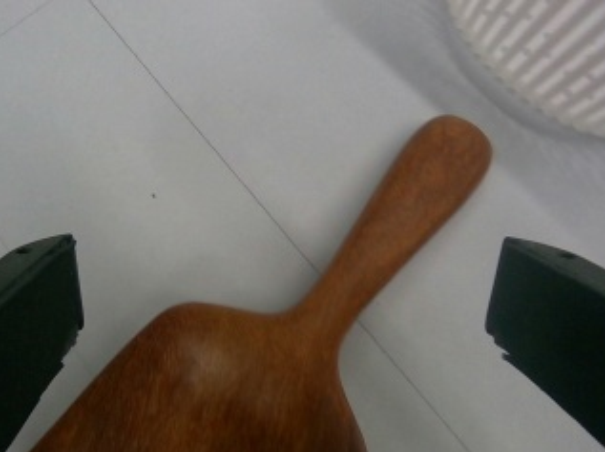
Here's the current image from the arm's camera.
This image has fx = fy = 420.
[INFO] the handle measured width: 2cm
[INFO] the white basket camera range: 15cm
